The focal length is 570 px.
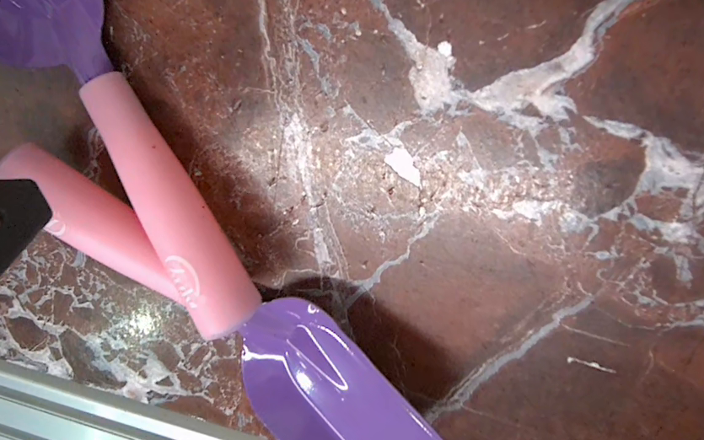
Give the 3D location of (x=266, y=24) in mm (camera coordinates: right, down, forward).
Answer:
(-30, -66, 201)

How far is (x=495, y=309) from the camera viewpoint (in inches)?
8.69

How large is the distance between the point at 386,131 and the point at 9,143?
0.18 metres

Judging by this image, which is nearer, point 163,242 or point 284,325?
point 163,242

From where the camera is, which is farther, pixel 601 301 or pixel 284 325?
pixel 284 325

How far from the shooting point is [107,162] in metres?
0.25

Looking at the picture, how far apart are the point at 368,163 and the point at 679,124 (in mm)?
106

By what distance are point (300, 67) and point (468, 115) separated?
0.06 meters

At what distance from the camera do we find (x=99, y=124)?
0.729 ft

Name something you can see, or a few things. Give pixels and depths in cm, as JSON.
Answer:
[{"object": "crossed purple shovels", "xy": [170, 255], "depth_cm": 22.3}]

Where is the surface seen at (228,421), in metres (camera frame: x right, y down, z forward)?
(-0.060, 0.091, 0.300)

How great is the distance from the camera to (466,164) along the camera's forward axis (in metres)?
0.20

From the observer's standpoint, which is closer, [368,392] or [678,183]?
[678,183]

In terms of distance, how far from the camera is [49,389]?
33.5 cm

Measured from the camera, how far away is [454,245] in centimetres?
21.5

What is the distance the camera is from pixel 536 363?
22.5cm

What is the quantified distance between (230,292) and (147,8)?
0.10 metres

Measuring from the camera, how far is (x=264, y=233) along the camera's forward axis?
24.2cm
